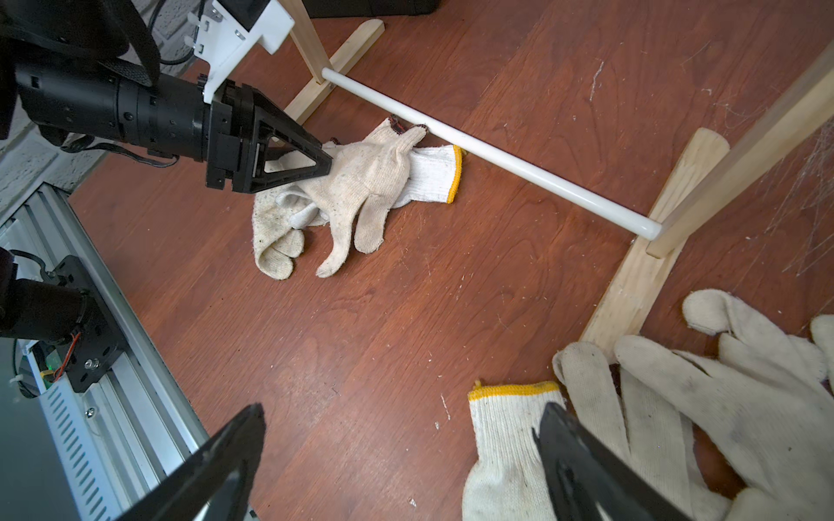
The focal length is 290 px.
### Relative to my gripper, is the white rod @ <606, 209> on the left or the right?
Should be right.

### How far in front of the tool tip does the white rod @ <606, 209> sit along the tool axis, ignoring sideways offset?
17.6 cm ahead.

